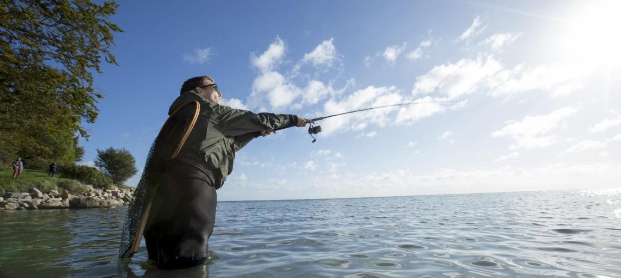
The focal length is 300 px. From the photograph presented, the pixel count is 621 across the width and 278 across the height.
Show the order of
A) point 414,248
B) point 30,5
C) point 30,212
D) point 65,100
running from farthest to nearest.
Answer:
1. point 30,212
2. point 65,100
3. point 30,5
4. point 414,248

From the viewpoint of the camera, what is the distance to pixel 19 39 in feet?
36.7

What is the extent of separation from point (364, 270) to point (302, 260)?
1.00 metres

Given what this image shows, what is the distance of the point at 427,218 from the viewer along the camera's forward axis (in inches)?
444

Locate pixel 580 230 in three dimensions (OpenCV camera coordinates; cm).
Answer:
(652, 221, 727)

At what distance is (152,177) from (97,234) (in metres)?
5.87

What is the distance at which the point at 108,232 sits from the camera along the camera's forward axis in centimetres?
819

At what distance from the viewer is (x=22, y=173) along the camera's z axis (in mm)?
31234

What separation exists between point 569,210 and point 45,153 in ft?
122

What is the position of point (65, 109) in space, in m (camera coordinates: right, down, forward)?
(-10.86, -1.32, 13.34)

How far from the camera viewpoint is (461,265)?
156 inches

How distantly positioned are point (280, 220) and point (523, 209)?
12.3 metres

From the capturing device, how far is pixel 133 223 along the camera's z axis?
3.92 meters

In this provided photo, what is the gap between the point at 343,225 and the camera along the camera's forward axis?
31.7 ft

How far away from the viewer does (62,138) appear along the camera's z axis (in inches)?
1750

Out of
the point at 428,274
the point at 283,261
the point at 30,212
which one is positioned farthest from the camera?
the point at 30,212

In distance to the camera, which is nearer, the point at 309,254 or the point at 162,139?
the point at 162,139

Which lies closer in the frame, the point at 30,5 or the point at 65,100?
the point at 30,5

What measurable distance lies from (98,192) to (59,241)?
30.1 m

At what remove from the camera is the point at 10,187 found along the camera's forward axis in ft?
82.8

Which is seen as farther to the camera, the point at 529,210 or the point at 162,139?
the point at 529,210

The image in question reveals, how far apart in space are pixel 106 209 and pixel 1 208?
6196mm

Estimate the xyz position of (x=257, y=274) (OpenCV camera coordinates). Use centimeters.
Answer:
(-65, 165, 364)
